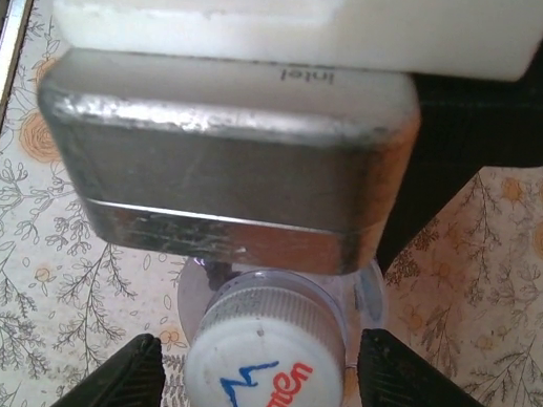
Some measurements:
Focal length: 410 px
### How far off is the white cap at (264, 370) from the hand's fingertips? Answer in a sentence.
The straight-line distance between the gripper tips and the white cap at (264, 370) is 2.3 centimeters.

